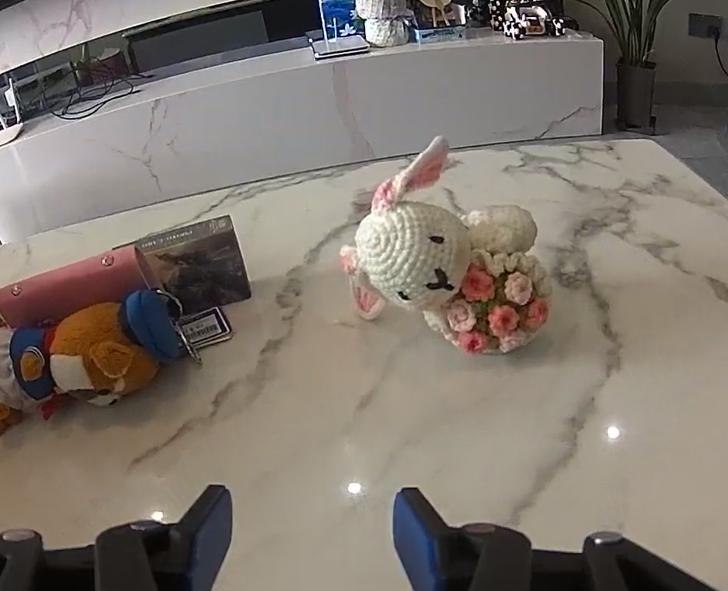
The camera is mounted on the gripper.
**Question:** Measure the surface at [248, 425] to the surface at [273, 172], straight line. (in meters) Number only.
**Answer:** 1.352

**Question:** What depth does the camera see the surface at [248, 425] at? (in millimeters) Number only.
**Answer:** 307

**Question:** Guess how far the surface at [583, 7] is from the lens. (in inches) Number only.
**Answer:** 64.6

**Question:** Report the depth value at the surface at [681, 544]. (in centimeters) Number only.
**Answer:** 21.6

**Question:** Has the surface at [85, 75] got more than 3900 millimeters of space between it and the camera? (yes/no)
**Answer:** No

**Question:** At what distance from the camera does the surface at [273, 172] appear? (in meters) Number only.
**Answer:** 1.581

